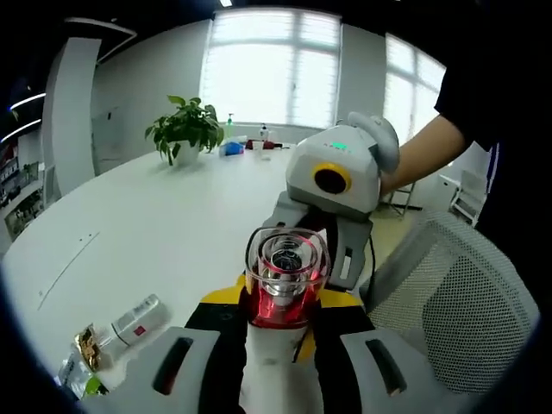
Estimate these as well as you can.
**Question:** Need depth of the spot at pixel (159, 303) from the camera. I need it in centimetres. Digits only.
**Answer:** 17

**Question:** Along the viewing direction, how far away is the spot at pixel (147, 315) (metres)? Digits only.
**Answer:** 0.15

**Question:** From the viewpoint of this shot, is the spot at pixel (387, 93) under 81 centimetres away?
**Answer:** No.

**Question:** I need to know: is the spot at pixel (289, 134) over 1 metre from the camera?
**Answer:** Yes.

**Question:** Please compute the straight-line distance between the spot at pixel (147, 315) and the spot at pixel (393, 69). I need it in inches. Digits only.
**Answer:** 124

